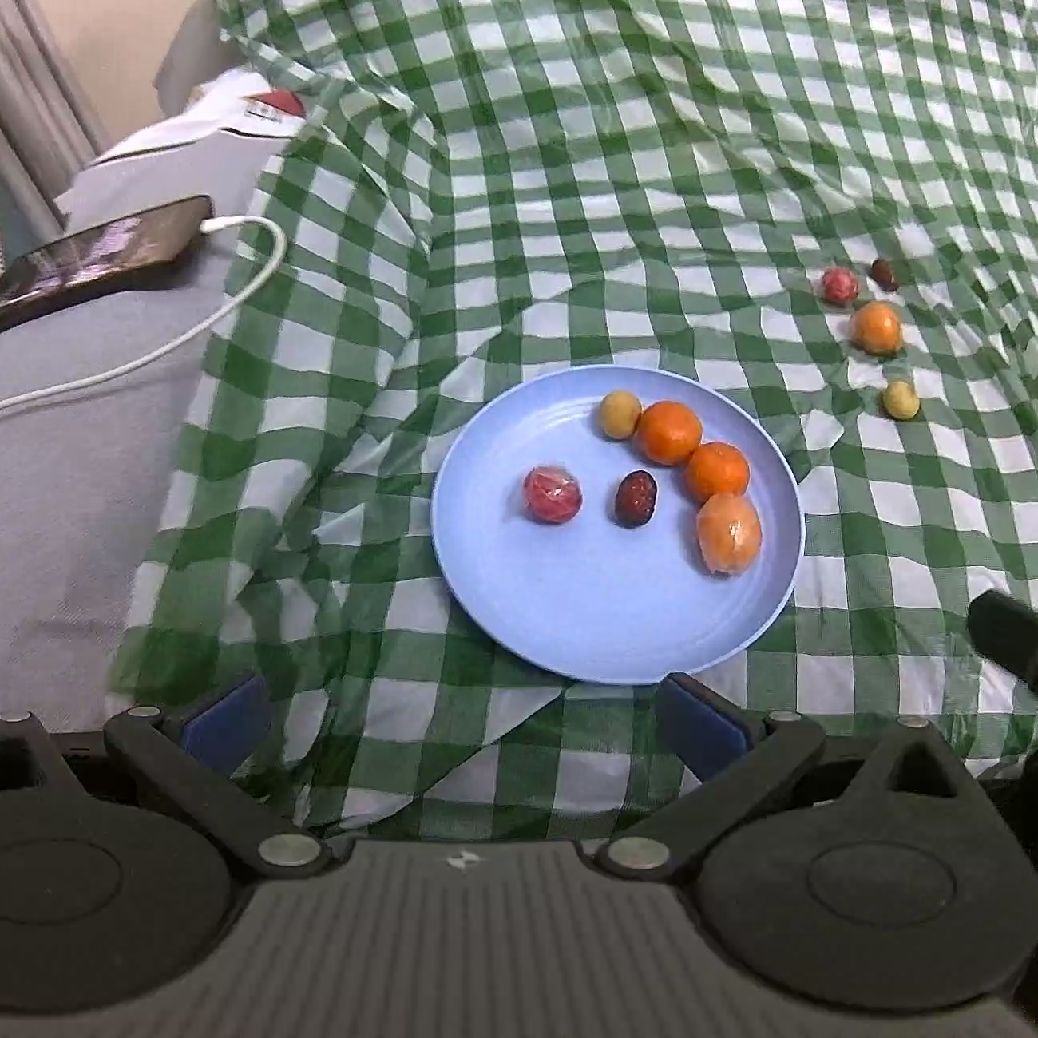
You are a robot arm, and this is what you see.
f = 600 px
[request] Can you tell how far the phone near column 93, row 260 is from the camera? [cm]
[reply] about 25.9 centimeters
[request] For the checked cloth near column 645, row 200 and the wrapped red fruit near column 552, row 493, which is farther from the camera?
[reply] the checked cloth
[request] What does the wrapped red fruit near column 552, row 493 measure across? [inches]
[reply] about 1.3 inches
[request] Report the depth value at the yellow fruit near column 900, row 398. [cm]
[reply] about 31.7 centimeters
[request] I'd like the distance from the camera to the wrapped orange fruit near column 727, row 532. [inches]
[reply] about 11.0 inches
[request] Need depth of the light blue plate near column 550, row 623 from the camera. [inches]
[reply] about 11.5 inches
